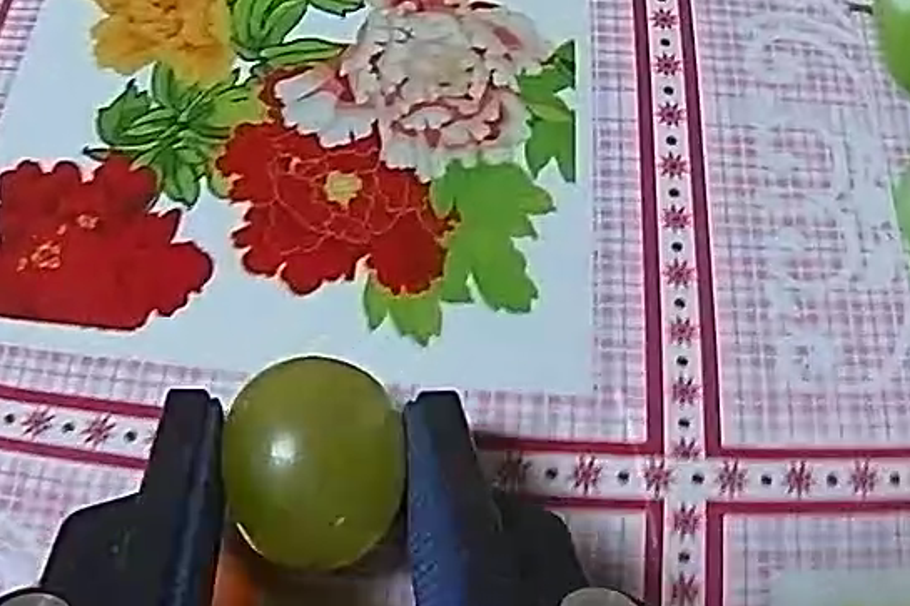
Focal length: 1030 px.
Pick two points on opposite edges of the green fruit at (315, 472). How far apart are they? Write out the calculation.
True size ≈ 2.6 cm
Edge pixels: (315, 356), (315, 573)
Size in pixels = 573 − 356 = 217 px
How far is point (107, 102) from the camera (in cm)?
17.2
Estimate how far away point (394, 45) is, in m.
0.170
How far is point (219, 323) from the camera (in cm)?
14.5
